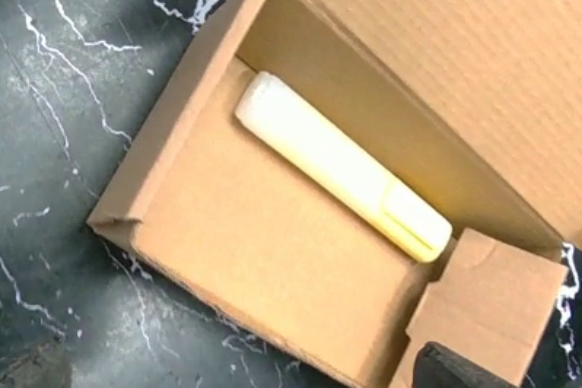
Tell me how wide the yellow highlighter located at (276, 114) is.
around 0.9 inches

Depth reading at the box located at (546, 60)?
around 8.8 inches

